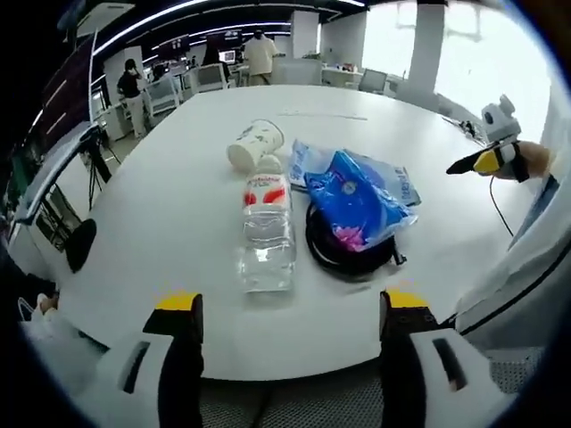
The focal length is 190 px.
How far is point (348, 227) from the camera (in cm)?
19.1
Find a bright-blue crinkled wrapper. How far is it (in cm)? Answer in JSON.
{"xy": [361, 211], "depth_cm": 20.0}
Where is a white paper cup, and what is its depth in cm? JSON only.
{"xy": [260, 138], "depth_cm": 27.7}
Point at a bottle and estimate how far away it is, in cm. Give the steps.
Pixel: (268, 250)
Edge pixels: (244, 223), (292, 223)
Size in pixels = 292 − 244 = 48 px
True size ≈ 4.6 cm
Depth = focal length × true size ÷ size in pixels = 190 × 4.6 ÷ 48 = 18.2 cm
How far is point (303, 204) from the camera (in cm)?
25.5
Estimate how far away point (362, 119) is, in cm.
53.3
